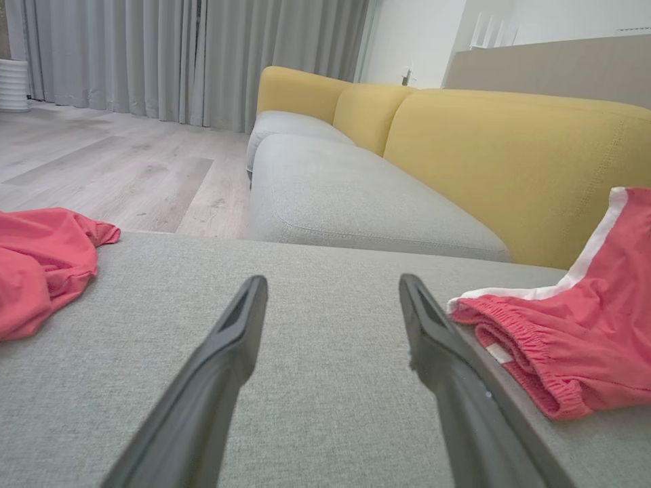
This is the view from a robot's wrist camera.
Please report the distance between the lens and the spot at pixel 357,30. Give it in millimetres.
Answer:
3349 millimetres.
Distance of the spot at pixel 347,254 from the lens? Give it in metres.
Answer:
0.437 metres.
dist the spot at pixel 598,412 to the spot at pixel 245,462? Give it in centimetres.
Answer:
26.8 centimetres.
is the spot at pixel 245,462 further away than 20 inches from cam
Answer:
No.
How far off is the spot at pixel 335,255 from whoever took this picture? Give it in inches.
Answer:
16.6 inches.
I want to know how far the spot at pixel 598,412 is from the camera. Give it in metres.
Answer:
0.242 metres.
